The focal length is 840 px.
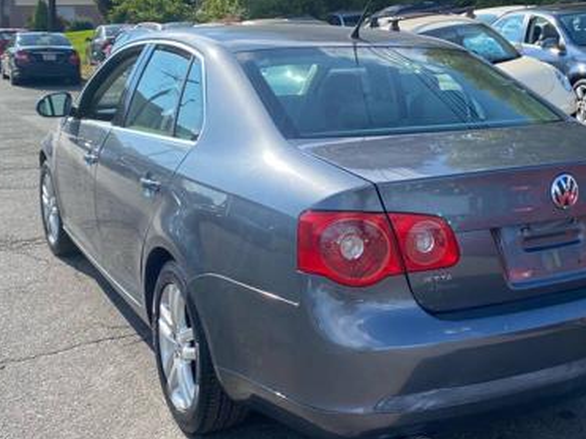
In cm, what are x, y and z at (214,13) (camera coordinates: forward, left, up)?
(2776, 259, 678)

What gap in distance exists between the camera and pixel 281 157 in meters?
3.06

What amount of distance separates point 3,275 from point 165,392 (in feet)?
8.45

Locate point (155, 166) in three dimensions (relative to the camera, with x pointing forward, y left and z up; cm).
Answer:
(377, 60, 23)

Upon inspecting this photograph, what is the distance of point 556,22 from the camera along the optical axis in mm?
11040

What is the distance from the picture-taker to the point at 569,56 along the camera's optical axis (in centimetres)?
1063

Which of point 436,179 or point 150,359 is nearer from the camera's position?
point 436,179

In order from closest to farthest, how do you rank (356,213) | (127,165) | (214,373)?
(356,213), (214,373), (127,165)

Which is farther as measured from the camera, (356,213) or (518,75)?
(518,75)

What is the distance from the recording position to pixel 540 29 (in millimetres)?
11289

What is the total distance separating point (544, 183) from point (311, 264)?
850 millimetres

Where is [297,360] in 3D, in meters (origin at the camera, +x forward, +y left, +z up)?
(2.80, -0.02, -0.46)

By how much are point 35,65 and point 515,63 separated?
16.6 meters

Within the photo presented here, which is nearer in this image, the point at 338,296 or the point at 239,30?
the point at 338,296

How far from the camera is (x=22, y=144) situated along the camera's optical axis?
470 inches

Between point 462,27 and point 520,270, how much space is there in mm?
8031

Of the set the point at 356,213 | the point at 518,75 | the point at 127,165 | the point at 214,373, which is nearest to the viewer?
the point at 356,213

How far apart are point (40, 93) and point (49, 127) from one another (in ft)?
24.9

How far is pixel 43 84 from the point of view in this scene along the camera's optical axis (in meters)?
23.9

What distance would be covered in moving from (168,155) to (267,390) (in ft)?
4.05

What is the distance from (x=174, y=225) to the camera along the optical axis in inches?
136

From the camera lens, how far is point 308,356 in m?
2.75

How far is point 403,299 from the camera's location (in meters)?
2.70
